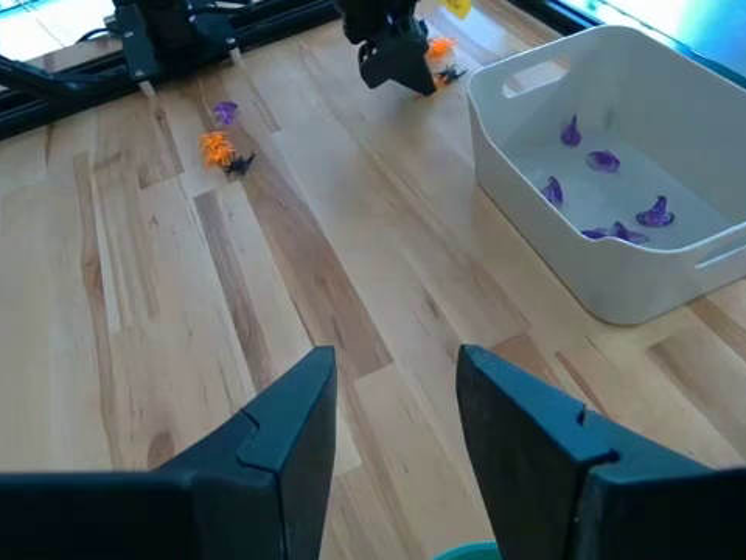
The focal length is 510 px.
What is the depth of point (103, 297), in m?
0.39
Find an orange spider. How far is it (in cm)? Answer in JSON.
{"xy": [442, 44], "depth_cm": 53.2}
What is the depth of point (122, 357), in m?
0.35
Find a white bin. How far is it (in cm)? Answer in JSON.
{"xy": [711, 148], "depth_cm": 33.6}
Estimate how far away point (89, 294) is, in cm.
39.5
